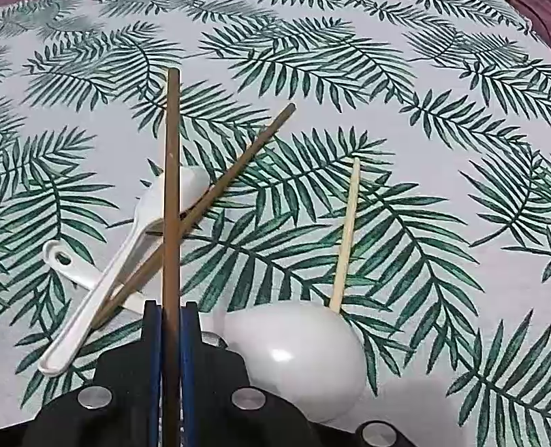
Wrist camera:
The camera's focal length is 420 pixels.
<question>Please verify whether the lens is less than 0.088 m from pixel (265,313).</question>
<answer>no</answer>
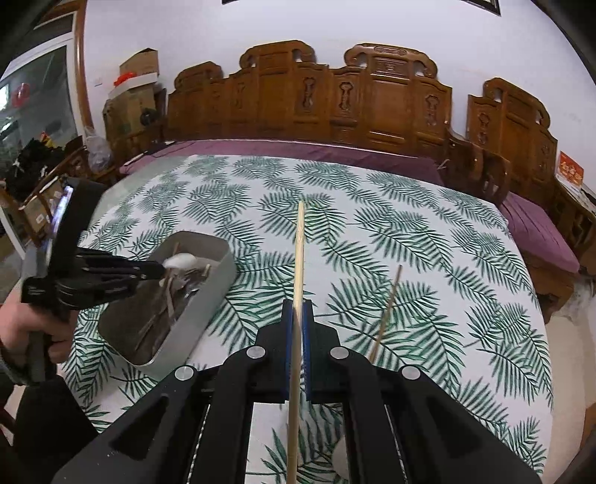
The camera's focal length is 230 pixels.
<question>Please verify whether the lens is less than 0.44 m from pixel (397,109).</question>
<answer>no</answer>
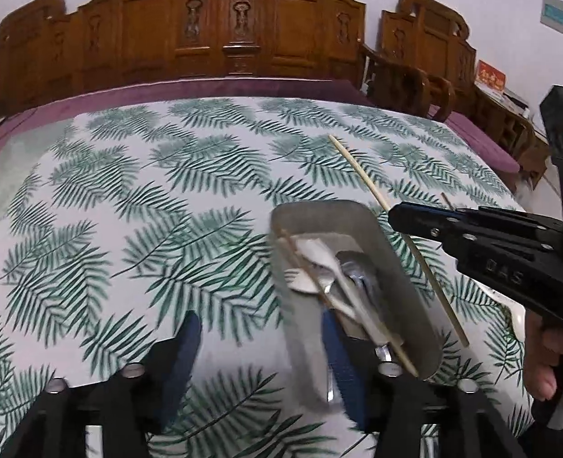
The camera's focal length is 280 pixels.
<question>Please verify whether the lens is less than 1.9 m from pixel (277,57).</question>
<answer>yes</answer>
